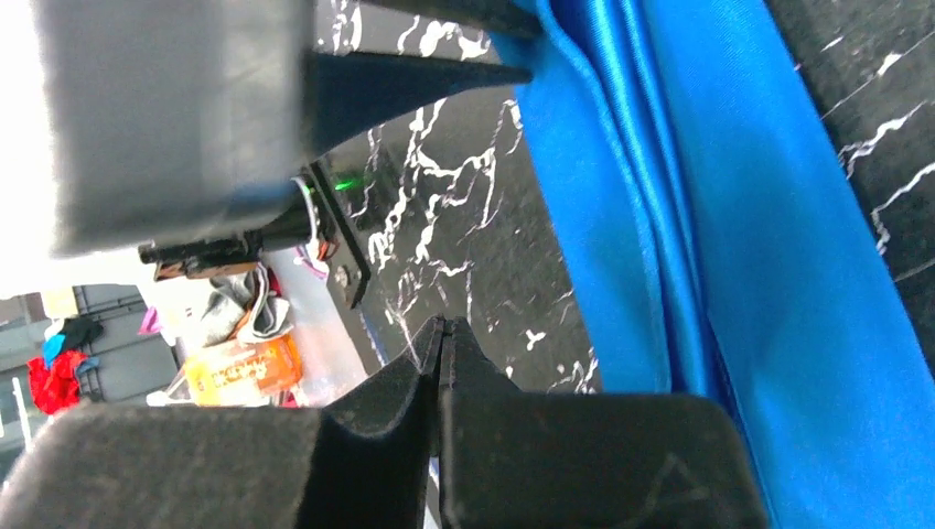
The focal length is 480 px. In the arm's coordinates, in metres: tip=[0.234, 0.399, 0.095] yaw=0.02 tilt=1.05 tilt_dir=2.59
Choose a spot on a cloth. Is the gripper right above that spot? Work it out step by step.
Cloth: at (738, 300)
Going straight down, the gripper lands at: (579, 280)
Gap right in the image ~ 0.055 m
Gap up in the image ~ 0.012 m (measured parallel to the ground, though from here the point appears below the landing spot)
Image right, in the arm's axes = (cos(yaw), sin(yaw)) = (cos(0.02), sin(0.02)) = (1.000, 0.020)
Image up, in the arm's axes = (-sin(yaw), cos(yaw)) = (-0.020, 1.000)
Move = gap right * image right + gap up * image up = 0.055 * (1.000, 0.020) + 0.012 * (-0.020, 1.000) = (0.055, 0.013) m
New position = tip + move = (0.234, 0.399) + (0.055, 0.013) = (0.289, 0.412) m
Distance to move = sqrt(0.055**2 + 0.013**2) = 0.057 m
Lined up (within 0.02 m)? 0.057 >= 0.02, so no
